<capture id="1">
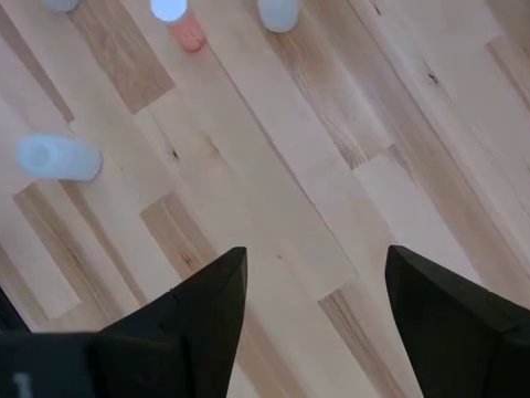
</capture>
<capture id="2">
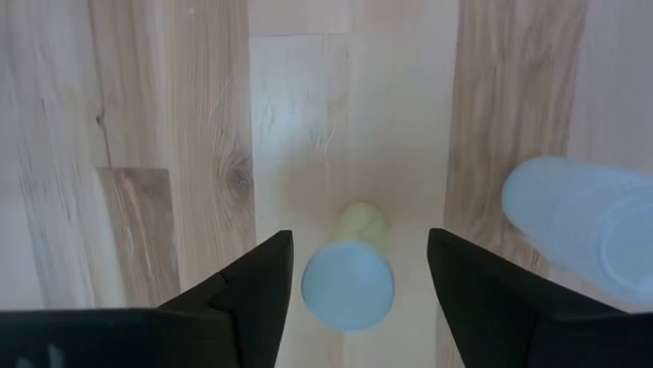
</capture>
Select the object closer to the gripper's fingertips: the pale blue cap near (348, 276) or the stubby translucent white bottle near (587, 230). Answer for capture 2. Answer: pale blue cap
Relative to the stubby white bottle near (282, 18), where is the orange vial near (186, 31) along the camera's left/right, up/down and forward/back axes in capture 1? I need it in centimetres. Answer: left 7.5, then down 1.5, then back 0.9
